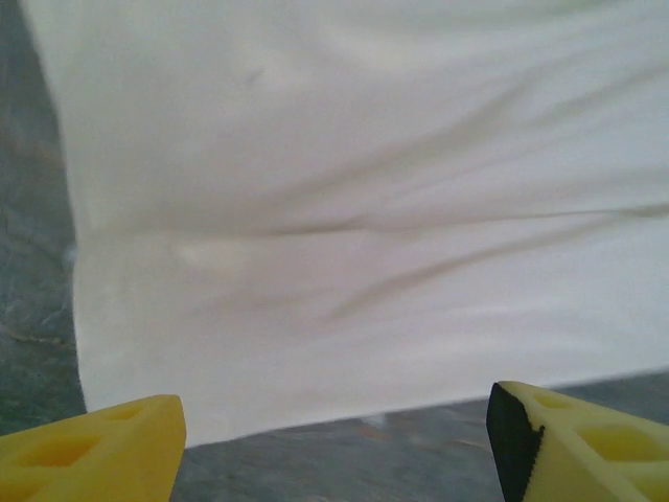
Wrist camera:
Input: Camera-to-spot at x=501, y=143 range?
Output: around 18.1 centimetres
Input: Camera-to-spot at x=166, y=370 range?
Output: around 17.8 centimetres
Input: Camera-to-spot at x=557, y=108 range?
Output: around 18.1 centimetres
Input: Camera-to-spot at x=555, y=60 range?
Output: around 17.6 centimetres
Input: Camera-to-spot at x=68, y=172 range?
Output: around 15.2 centimetres
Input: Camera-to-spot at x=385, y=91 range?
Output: around 16.6 centimetres
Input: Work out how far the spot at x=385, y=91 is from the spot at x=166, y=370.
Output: around 15.0 centimetres
